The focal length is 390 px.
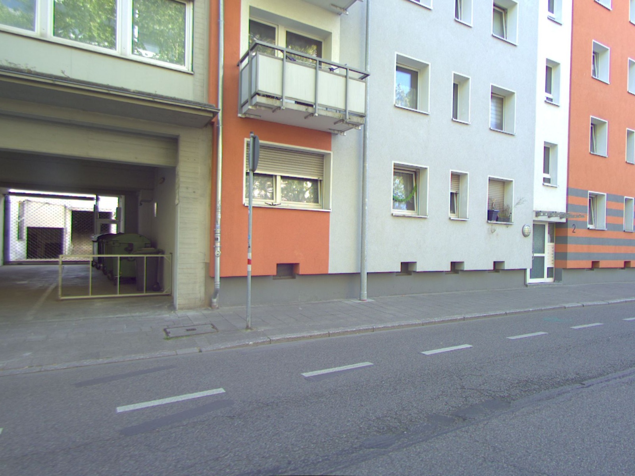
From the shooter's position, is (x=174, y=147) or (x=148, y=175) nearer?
(x=174, y=147)

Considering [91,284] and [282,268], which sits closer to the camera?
[282,268]

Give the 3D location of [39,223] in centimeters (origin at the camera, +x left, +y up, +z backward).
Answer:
(1881, 96, -2620)

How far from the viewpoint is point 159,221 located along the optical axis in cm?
1074

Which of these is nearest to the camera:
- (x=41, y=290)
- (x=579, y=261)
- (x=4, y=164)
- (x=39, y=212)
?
(x=41, y=290)

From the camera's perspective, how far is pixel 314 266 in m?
9.05

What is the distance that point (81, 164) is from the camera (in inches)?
444

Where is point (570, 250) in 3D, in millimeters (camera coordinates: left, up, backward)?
(-9278, -447, -14462)

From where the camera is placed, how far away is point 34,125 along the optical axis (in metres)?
6.97

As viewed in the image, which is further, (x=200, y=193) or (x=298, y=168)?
(x=298, y=168)

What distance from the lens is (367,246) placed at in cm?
982

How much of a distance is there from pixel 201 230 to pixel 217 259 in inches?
25.5

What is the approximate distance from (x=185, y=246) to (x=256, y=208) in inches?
64.1

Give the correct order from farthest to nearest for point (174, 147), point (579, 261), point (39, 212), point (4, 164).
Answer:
point (39, 212) → point (579, 261) → point (4, 164) → point (174, 147)

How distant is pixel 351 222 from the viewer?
957cm

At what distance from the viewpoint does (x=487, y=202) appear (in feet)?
41.2

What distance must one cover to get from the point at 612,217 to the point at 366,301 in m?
13.1

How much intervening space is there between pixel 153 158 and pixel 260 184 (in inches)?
89.6

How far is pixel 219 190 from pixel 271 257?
5.78 feet

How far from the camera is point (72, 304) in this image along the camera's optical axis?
746 cm

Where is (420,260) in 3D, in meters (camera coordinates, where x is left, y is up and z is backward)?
(-2.80, -0.60, -10.72)

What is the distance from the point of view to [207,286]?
8058 mm

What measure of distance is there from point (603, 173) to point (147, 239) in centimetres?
1700
